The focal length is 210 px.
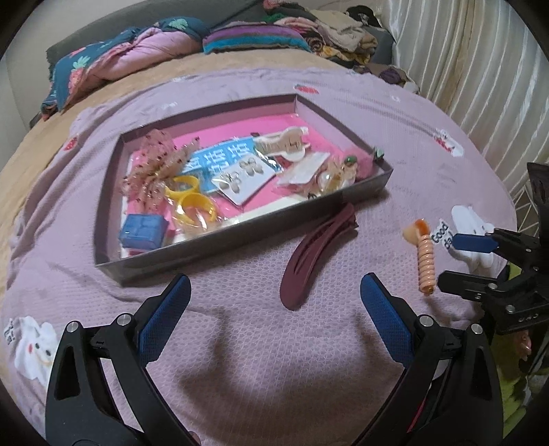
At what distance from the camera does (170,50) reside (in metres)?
0.793

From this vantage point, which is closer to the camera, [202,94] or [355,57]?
[202,94]

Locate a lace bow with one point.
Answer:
[154,165]

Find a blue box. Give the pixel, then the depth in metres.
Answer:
(141, 231), 0.155 metres

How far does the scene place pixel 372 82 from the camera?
54.5cm

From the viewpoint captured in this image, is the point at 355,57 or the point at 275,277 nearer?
the point at 275,277

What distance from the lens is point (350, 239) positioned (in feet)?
0.637

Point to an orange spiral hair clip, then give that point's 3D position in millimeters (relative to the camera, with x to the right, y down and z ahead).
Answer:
(425, 260), at (151, 42, 168)

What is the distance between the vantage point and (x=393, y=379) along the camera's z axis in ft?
0.374

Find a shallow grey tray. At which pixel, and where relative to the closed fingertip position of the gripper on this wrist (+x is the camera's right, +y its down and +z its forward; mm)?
[219, 237], offset (-40, -21, 23)

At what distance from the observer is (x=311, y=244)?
0.593ft

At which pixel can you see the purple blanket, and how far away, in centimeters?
(275,360), 12.8 centimeters

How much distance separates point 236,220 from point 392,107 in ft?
1.568

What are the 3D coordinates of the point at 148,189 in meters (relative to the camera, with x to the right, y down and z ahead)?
(-0.133, -0.031, 0.194)

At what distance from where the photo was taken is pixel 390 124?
348 mm

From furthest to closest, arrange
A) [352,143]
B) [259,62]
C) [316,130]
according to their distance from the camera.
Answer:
[259,62], [316,130], [352,143]

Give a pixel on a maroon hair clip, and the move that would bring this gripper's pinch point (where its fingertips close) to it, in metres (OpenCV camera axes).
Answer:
(315, 254), offset (0.032, -0.008, 0.026)

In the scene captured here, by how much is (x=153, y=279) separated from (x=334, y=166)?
0.205 m

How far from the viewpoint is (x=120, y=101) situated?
381 mm

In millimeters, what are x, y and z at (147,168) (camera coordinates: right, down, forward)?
(-141, -56, 202)

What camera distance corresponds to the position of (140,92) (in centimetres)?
41.7

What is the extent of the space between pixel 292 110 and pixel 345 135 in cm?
13.0

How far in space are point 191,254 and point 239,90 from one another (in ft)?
1.316
